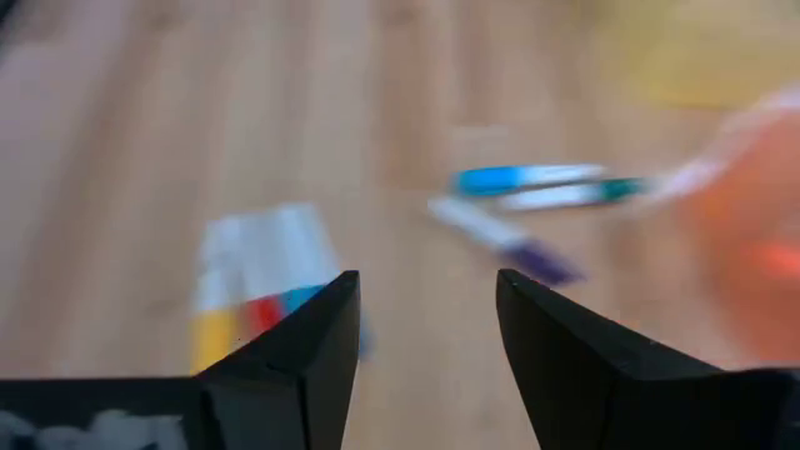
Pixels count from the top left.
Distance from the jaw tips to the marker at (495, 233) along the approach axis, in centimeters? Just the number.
11.4
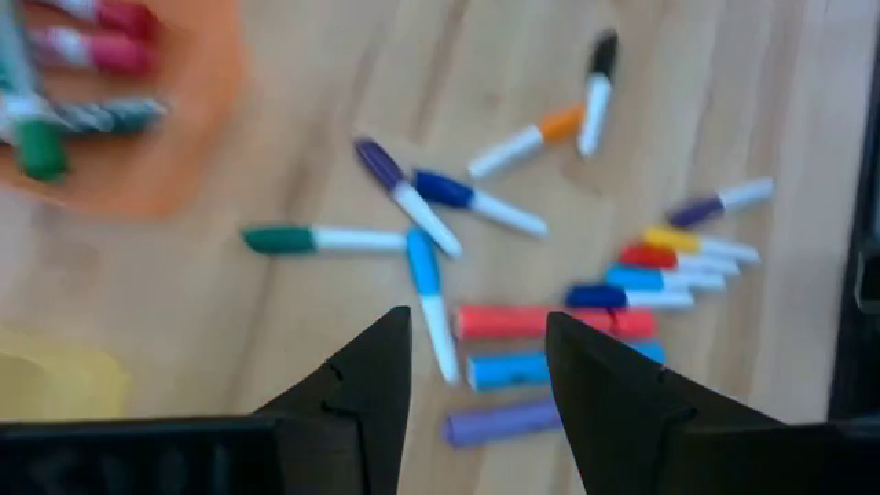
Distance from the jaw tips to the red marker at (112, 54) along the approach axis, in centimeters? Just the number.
15.2
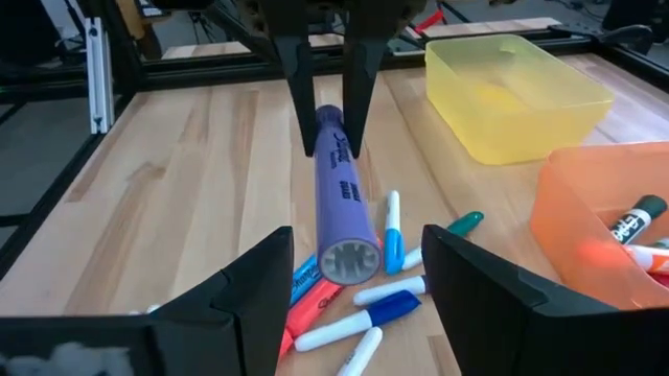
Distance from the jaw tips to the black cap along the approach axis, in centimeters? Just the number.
15.6
